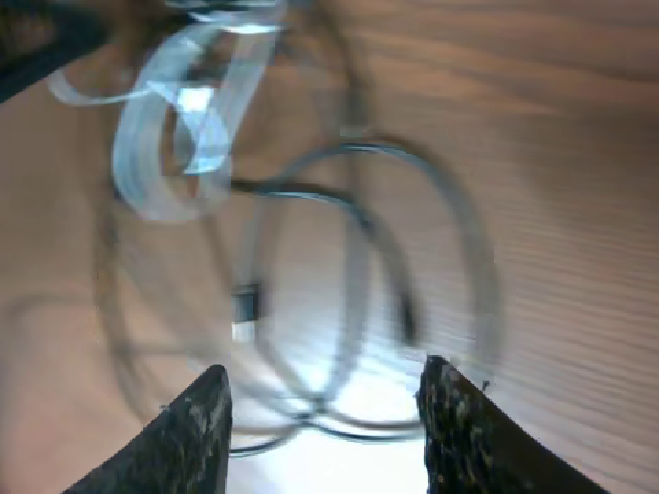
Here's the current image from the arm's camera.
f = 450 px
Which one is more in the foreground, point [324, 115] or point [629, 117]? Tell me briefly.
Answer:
Looks like point [629, 117].
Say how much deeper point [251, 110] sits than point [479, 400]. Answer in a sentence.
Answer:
Point [251, 110] is farther by 22 centimeters.
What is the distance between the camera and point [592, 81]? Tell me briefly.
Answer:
Roughly 22 centimeters from the viewpoint.
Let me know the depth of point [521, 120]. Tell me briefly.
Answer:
23 centimeters or so.
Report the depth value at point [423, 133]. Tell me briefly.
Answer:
Roughly 25 centimeters.
